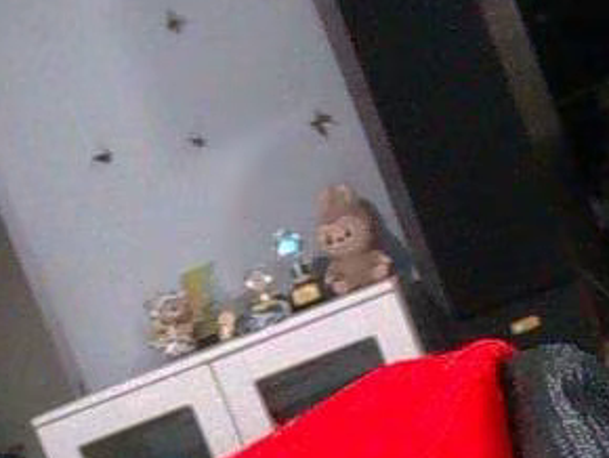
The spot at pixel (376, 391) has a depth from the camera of 8 centimetres.
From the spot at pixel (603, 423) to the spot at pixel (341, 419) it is 2 centimetres.
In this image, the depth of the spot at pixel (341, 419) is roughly 8 centimetres.
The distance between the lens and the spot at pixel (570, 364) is 8 centimetres.
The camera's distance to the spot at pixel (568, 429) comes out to 7 centimetres.
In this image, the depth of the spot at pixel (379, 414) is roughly 7 centimetres.
